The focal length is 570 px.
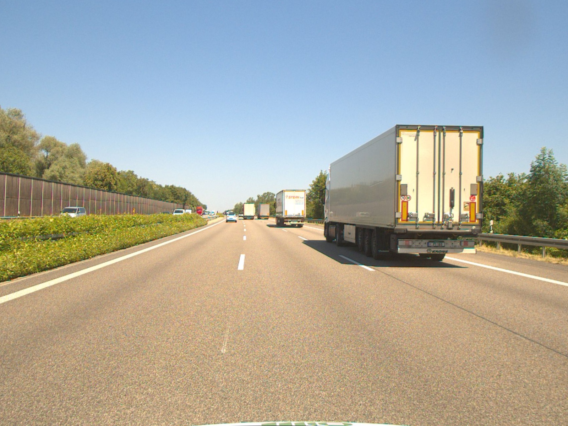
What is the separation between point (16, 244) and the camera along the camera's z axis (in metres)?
15.3

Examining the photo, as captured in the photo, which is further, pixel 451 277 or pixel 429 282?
pixel 451 277

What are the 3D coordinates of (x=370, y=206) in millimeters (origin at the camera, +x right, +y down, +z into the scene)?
(3075, -217, 20402)

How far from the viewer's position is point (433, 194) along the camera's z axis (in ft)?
51.9

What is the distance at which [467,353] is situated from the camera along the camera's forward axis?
6.53 metres

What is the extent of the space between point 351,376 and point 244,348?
1.61 meters

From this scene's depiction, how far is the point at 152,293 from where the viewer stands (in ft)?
36.3

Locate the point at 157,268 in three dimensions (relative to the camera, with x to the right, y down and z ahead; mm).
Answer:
(-3579, 1488, 16223)

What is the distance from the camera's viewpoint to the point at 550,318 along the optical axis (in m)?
8.75

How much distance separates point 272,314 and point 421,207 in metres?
8.04

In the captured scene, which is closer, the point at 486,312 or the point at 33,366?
the point at 33,366

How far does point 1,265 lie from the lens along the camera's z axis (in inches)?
504

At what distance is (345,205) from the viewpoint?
2566cm

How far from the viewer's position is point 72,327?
25.2 ft

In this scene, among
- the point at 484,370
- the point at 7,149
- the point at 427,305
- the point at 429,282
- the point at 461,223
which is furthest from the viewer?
the point at 7,149

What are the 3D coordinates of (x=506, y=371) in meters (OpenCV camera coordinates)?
(2.23, 1.52, 5.79)

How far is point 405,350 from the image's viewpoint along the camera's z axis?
21.5ft

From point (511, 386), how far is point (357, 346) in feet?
6.34

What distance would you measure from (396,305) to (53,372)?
19.4 ft

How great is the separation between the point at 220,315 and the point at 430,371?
390 cm

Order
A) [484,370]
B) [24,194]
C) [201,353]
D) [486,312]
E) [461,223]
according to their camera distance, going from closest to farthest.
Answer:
1. [484,370]
2. [201,353]
3. [486,312]
4. [461,223]
5. [24,194]

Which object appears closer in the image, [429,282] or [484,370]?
[484,370]

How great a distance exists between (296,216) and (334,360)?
56.7m
